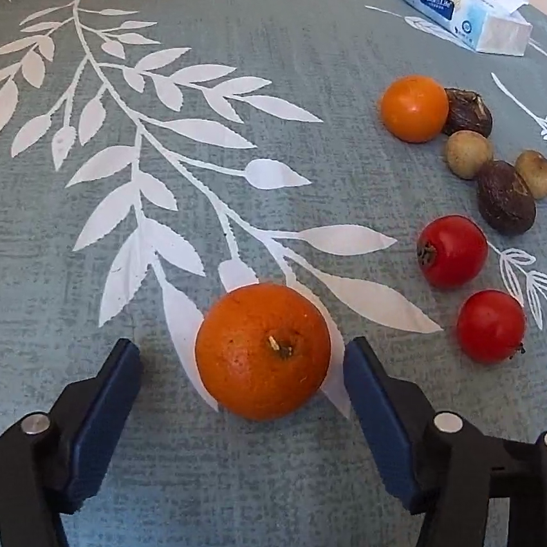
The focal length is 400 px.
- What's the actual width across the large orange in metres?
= 0.037
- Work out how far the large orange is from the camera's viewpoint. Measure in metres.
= 0.097
